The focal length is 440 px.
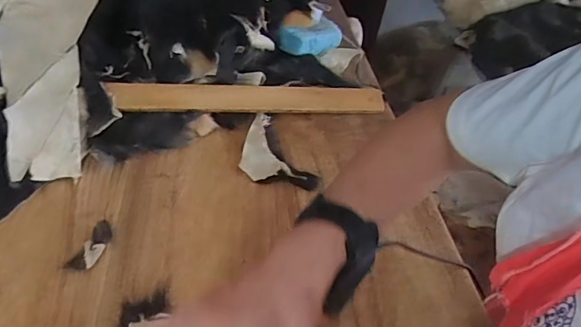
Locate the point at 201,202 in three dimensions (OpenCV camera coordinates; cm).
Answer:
(-12.0, 5.3, 58.9)

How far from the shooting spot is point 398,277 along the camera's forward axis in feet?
1.718

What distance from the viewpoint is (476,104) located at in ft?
1.253

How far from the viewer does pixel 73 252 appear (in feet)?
1.681

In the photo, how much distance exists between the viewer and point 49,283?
48.1 centimetres

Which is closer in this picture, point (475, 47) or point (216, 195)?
point (216, 195)

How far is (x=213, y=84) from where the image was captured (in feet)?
2.371

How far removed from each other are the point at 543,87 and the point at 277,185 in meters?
0.370

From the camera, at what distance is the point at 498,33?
147.0 centimetres

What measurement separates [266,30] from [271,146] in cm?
22.6

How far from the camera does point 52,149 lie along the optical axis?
60.2 centimetres

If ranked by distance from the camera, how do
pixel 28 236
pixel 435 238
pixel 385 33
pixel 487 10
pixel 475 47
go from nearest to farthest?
1. pixel 28 236
2. pixel 435 238
3. pixel 475 47
4. pixel 487 10
5. pixel 385 33

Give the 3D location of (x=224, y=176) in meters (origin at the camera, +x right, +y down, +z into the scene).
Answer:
(-0.094, 0.018, 0.628)

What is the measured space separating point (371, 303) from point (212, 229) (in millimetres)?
213

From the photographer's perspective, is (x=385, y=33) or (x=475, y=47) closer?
(x=475, y=47)

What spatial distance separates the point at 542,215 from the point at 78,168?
0.557 meters

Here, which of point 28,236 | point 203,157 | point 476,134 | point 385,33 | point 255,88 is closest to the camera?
point 476,134

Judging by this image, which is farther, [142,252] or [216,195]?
[216,195]

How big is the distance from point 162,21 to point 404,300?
0.552m

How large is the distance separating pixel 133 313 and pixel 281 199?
9.32 inches

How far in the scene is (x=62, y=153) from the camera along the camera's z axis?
1.982 ft

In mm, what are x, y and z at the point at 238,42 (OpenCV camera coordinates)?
(-88, -203, 739)

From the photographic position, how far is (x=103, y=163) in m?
0.628
